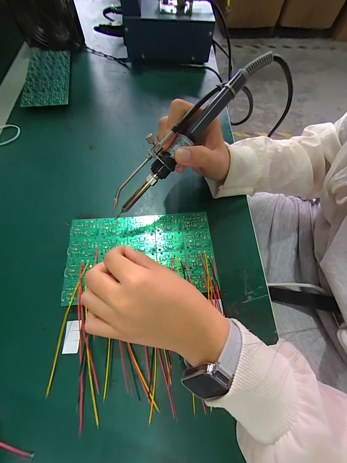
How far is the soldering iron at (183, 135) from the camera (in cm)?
17.5
